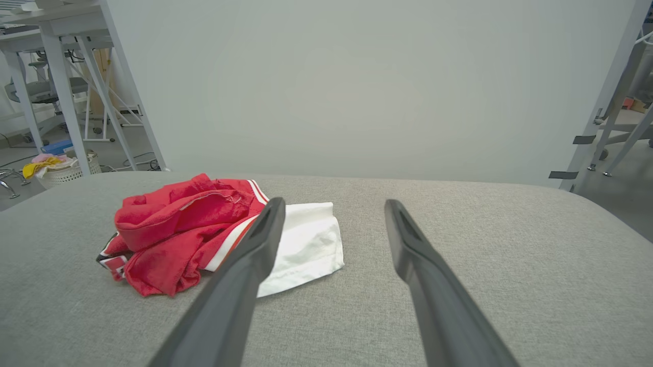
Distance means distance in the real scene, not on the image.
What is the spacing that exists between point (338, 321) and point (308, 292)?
1.61 inches

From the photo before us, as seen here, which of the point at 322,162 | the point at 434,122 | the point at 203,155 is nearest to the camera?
the point at 434,122

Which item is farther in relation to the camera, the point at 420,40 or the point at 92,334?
the point at 420,40

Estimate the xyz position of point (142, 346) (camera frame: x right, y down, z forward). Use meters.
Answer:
(-0.157, 0.140, 0.206)

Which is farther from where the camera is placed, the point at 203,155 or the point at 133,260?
the point at 203,155

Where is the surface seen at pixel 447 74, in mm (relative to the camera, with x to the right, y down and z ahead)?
(272, -242, 552)

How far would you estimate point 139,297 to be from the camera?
0.246 meters

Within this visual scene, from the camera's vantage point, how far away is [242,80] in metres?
0.649

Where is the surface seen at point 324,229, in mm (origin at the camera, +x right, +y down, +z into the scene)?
(-2, 50, 266)

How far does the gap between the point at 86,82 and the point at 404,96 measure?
2.681 m

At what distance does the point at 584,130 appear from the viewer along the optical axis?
1.804 feet

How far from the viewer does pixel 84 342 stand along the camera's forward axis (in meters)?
0.210

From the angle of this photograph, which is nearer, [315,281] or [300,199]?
[315,281]

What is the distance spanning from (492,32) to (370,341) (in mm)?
609

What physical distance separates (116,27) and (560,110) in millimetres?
1125

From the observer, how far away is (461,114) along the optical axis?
0.587m

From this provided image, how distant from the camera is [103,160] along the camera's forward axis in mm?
1653

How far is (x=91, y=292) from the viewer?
0.829 ft

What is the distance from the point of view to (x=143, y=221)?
0.226 metres

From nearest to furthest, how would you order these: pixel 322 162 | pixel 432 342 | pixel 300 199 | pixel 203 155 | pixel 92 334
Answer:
pixel 432 342 → pixel 92 334 → pixel 300 199 → pixel 322 162 → pixel 203 155

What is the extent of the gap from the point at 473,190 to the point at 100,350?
1.673 ft

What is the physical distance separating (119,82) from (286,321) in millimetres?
3198

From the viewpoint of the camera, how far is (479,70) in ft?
1.757
